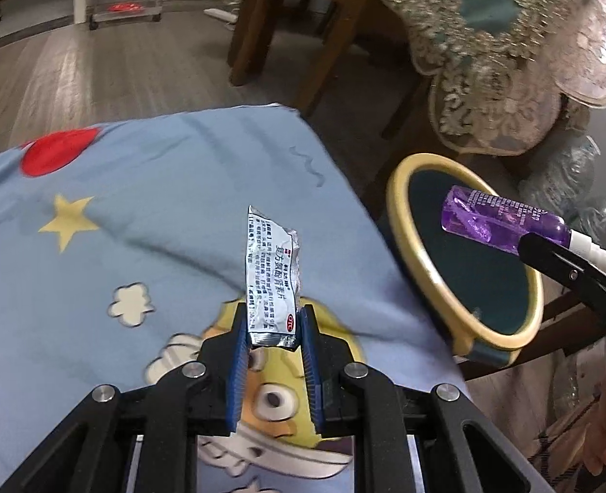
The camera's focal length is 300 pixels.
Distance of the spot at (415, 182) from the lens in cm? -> 33.2
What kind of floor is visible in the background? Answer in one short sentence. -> It is a greyish-brown floor that looks like wood planks.
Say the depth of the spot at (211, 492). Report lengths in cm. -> 12.8
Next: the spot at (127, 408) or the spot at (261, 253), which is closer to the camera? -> spot at (127, 408)
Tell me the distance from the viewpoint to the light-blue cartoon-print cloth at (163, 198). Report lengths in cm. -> 22.2
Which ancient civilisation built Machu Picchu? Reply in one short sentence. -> Machu Picchu was built by the Inca in the 15th century.
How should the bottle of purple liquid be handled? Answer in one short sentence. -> Hold it firmly but without squeezing hard, and keep it upright if the cap is loose.
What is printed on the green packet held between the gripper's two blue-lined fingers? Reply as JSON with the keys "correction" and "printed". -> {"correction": "The packet is silvery white, not green.", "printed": "lines of small dark text and a small red mark"}
